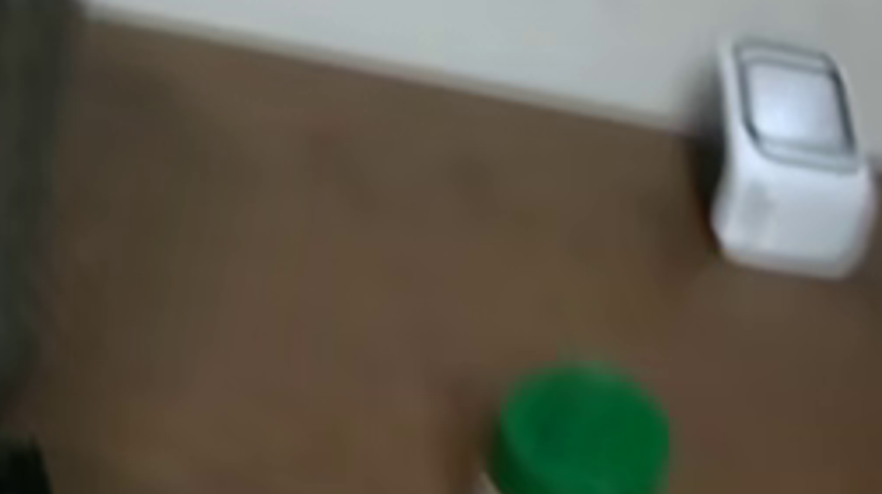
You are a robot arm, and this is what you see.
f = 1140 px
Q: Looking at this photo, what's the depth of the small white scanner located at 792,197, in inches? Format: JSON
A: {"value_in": 25.3}
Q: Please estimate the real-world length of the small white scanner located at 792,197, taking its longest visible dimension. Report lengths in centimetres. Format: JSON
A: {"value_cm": 13.5}
